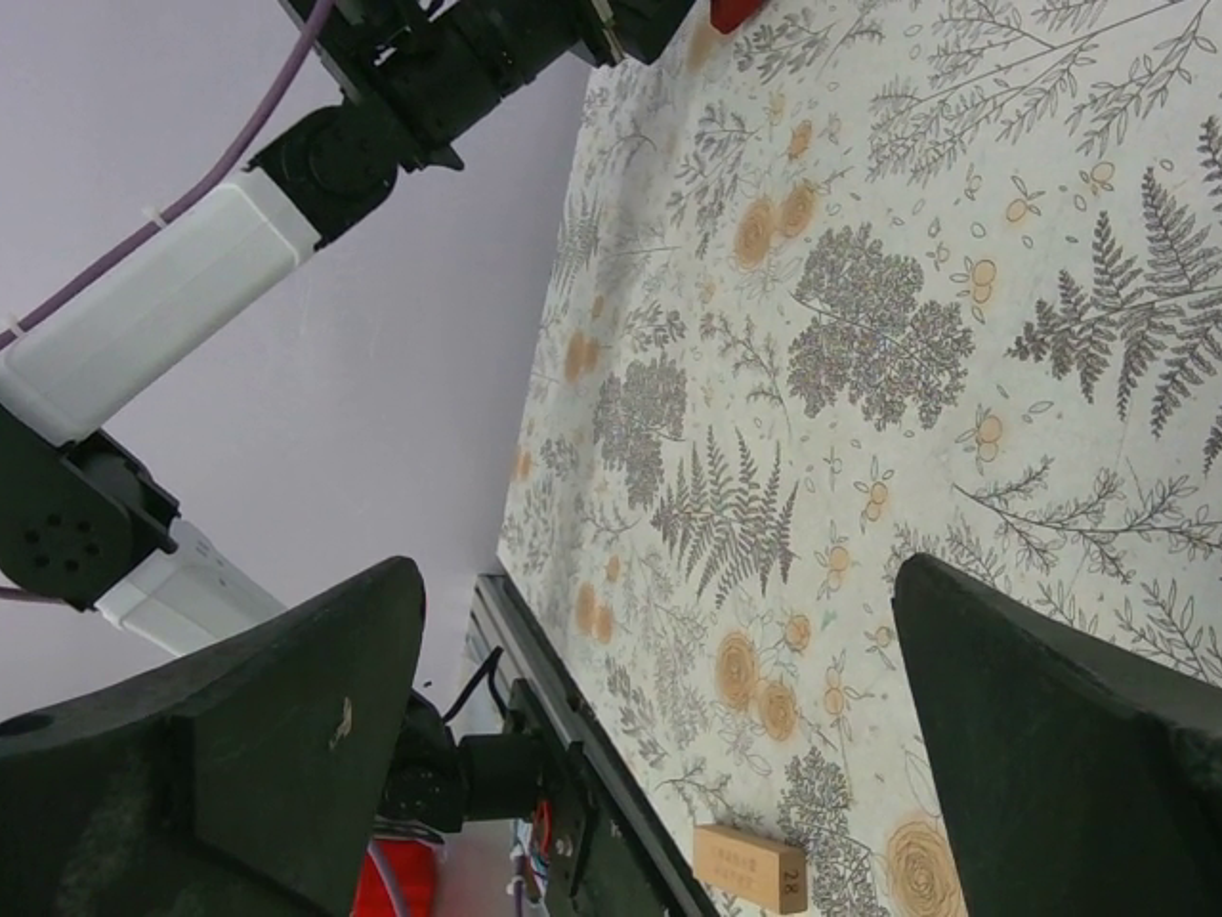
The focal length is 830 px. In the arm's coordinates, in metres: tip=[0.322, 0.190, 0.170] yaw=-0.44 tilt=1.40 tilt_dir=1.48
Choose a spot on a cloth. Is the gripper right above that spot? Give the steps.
Cloth: at (1007, 295)
Spot straight below the gripper: (1215, 617)
Offset right in the picture ≈ -0.049 m
Offset up in the picture ≈ 0.120 m
Picture right, in the arm's axes = (cos(yaw), sin(yaw)) = (cos(-0.44), sin(-0.44)) = (0.905, -0.426)
Picture up, in the arm's axes = (-sin(yaw), cos(yaw)) = (0.426, 0.905)
Move = offset right × picture right + offset up × picture up = -0.049 × (0.905, -0.426) + 0.120 × (0.426, 0.905) = (0.007, 0.129) m
New position = tip + move = (0.322, 0.190) + (0.007, 0.129) = (0.329, 0.319) m
Length of the move = √(0.007² + 0.129²) = 0.129 m
Lined up (within 0.02 m)? 0.129 ≥ 0.02, so no
